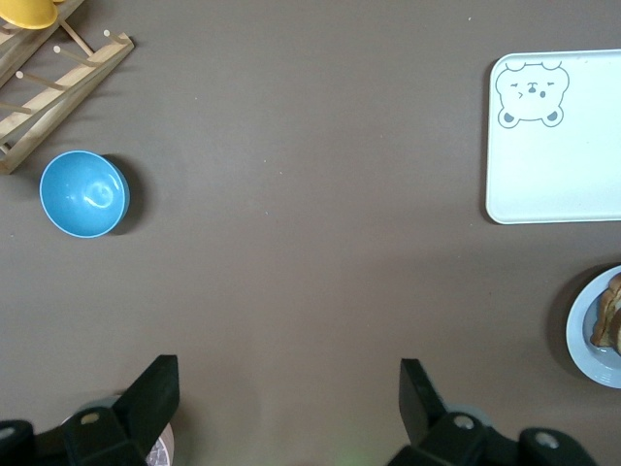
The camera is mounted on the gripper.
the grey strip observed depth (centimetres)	no grey strip visible
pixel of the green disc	no green disc in this image
